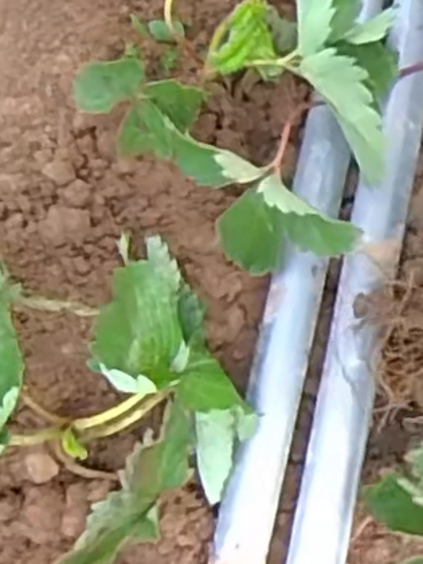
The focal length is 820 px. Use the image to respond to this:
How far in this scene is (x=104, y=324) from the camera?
315 millimetres

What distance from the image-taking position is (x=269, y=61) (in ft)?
0.998

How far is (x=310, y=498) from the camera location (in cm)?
32.1

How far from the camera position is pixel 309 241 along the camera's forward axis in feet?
1.028

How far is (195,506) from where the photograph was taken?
13.46 inches

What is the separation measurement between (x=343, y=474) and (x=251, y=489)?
0.118ft

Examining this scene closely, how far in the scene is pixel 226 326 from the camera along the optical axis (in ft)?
1.145

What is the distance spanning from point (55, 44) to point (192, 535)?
0.233 m

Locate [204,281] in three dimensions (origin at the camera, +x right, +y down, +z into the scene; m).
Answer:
(-0.003, -0.001, 0.355)

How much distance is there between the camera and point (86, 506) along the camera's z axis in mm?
333

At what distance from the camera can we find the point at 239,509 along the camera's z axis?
12.92 inches

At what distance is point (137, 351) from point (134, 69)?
0.376ft

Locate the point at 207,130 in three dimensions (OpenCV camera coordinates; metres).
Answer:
(-0.002, -0.068, 0.363)

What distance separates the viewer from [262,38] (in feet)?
0.980

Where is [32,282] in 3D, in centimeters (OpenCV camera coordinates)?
(-7.8, 0.0, 36.1)
